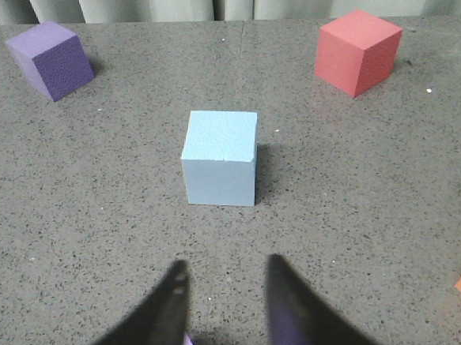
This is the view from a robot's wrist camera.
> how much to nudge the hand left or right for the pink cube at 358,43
Something like 12.7 centimetres right.
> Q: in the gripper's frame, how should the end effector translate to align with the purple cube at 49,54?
Roughly 20.0 centimetres left and 4.9 centimetres up.
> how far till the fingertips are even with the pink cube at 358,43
32.1 centimetres forward.
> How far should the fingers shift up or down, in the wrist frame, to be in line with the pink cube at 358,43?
Around 6.1 centimetres up, I think.
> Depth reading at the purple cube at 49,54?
The purple cube at 49,54 sits about 43.1 centimetres away.
